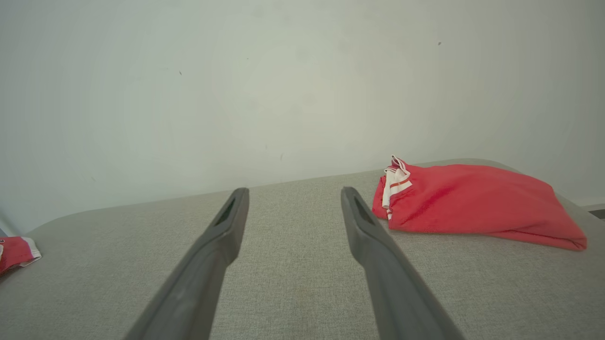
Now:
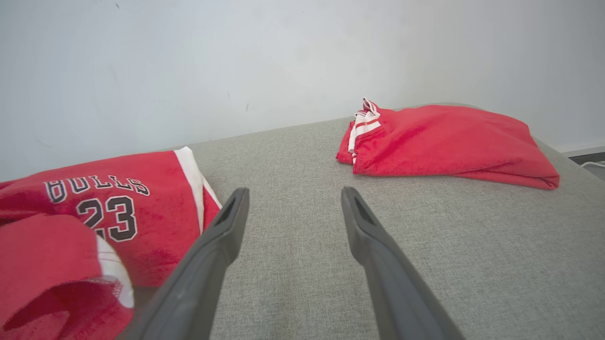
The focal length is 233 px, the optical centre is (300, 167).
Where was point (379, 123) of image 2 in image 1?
[410, 183]
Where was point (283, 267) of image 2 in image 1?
[329, 316]
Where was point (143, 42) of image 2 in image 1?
[199, 102]
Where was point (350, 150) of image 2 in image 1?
[385, 206]
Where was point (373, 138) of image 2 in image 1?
[406, 197]
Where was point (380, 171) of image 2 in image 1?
[414, 228]
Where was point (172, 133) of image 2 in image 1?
[212, 178]
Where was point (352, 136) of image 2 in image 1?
[386, 194]
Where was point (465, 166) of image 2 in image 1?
[495, 226]
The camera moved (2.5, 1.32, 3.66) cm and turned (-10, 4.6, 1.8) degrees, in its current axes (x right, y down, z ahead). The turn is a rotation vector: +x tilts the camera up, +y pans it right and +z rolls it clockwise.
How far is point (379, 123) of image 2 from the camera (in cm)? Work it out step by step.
Match in image 1: (410, 183)
Lens distortion: small
Corrected for the turn = (410, 183) rotated by (10, -4.6, -1.8) degrees = (388, 139)
Shift in y = 139 - 123 = 16 px
Pixels from centre = 139 - 167 = -28 px
Depth = (focal length * move down - pixels from centre * move ahead) / shift = (233 * 1.32 - (-28) * 3.66) / 16 = (307.56 - (-102.48)) / 16 = 410.04 / 16 = 25.6 cm
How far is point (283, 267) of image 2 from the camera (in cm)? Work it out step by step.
Match in image 1: (329, 316)
Lens distortion: small
Corrected for the turn = (329, 316) rotated by (10, -4.6, -1.8) degrees = (312, 263)
Shift in x = 312 - 283 = 29 px
Pixels from centre = 312 - 300 = 12 px
Depth = (focal length * move right - pixels from centre * move ahead) / shift = (233 * 2.5 - 12 * 3.66) / 29 = (582.5 - 43.92) / 29 = 538.58 / 29 = 18.6 cm
